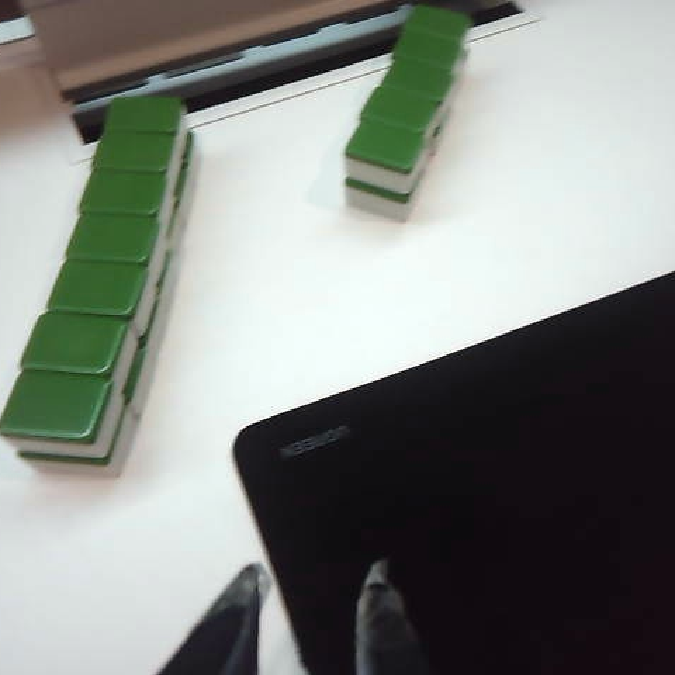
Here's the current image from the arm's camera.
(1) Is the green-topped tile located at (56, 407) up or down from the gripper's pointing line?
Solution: Down.
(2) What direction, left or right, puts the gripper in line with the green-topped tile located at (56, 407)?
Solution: Left.
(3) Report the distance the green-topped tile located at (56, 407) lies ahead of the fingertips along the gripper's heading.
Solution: About 6.7 in.
